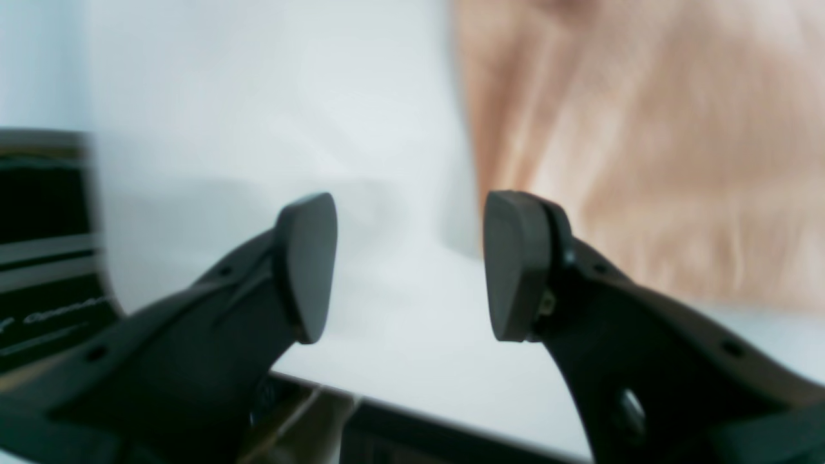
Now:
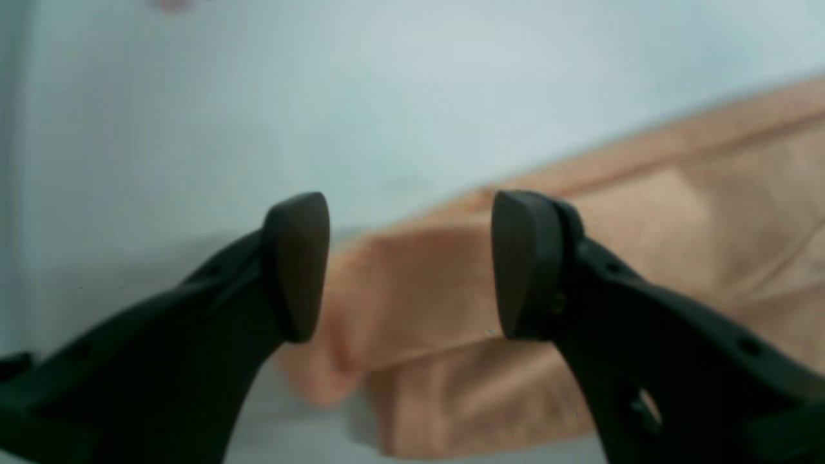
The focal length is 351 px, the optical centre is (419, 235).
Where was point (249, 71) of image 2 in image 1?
out of view
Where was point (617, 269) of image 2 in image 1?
on the gripper
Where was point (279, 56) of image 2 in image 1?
out of view
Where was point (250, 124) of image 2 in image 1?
out of view
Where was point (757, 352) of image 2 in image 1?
on the gripper
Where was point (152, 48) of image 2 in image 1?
out of view
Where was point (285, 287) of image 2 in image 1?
on the gripper
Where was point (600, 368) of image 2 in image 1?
on the gripper
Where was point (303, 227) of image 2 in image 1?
on the gripper
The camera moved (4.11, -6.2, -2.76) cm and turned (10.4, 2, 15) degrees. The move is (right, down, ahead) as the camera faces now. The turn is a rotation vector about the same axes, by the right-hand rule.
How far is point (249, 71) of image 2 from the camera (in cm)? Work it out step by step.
Same point in image 1: out of view, so can't triangulate
Depth by eye ≈ 21.7 cm
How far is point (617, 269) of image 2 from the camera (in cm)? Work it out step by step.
Same point in image 1: it moves with the camera, so can't triangulate
Depth by eye ≈ 7.6 cm
